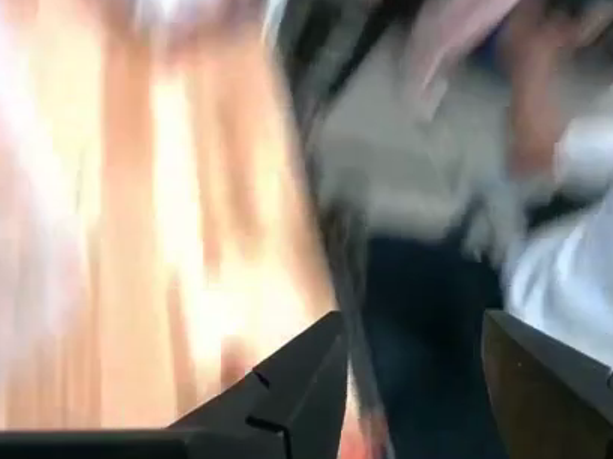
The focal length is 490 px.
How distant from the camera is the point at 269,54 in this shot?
69.5cm

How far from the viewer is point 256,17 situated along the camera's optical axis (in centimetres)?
68.3

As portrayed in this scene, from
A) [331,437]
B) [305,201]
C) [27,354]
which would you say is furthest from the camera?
[305,201]

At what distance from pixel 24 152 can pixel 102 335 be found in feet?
0.545

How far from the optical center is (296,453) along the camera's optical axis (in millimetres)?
61

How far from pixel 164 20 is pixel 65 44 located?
0.326 ft

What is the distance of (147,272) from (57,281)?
6.7 centimetres

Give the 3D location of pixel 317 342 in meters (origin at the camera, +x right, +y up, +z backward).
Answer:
(0.002, -0.020, -0.086)

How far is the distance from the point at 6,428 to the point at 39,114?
262 millimetres

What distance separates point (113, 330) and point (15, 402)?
0.077 meters

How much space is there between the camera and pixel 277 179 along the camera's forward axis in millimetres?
567

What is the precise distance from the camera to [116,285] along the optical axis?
404mm

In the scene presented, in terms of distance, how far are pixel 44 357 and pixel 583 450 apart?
1.175 feet

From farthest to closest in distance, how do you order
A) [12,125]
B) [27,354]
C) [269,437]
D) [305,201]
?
[305,201], [12,125], [27,354], [269,437]

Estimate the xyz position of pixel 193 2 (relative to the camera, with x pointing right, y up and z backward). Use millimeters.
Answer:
(-122, 249, -560)

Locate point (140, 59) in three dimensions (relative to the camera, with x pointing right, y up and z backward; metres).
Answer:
(-0.174, 0.182, -0.551)

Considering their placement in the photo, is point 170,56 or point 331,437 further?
point 170,56

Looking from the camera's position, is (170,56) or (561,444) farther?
(170,56)

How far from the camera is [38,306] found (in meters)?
0.363

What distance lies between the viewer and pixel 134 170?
47.2cm

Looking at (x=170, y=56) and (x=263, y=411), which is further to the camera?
(x=170, y=56)

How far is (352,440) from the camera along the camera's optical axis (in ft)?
1.321

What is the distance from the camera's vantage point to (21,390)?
1.064ft
